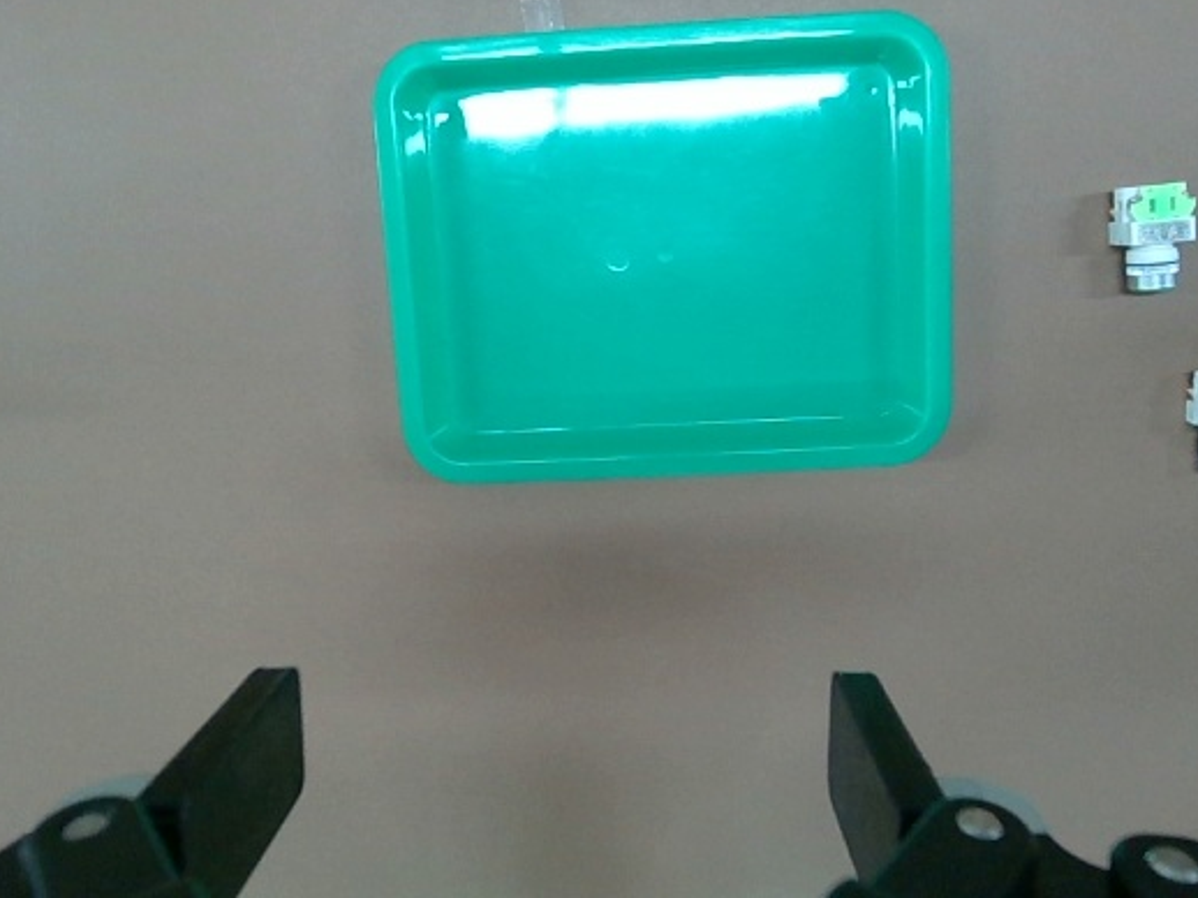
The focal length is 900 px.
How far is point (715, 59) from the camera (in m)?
0.532
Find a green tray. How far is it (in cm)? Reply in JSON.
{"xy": [671, 237], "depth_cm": 55.3}
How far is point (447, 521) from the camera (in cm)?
59.0
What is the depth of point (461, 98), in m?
0.544
